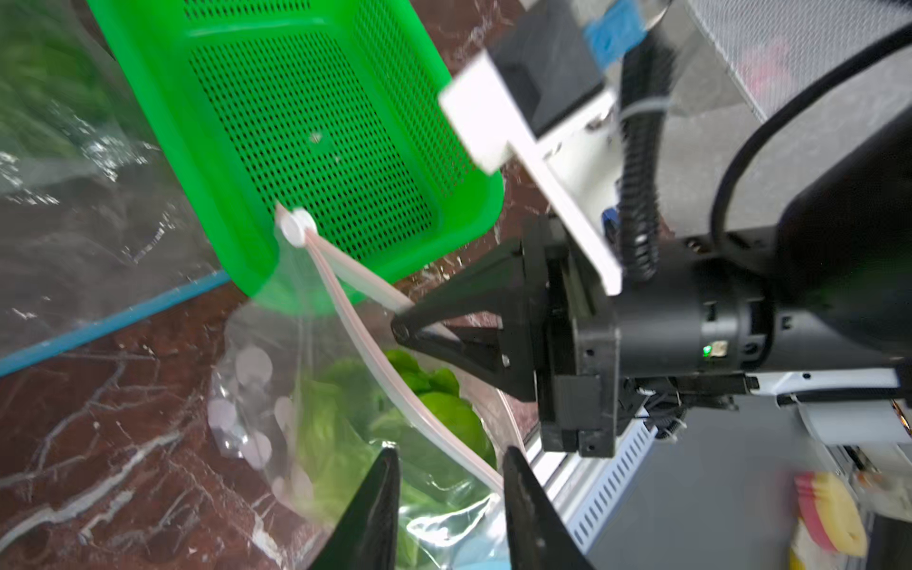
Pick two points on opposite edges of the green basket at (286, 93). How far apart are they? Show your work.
Real size ≈ 27.3 cm
Edges: (176, 174), (431, 43)
Apparent size = √((431 − 176)² + (174 − 43)²) = 287 px
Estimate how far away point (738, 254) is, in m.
0.120
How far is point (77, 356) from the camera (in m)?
0.258
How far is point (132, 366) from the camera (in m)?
0.269
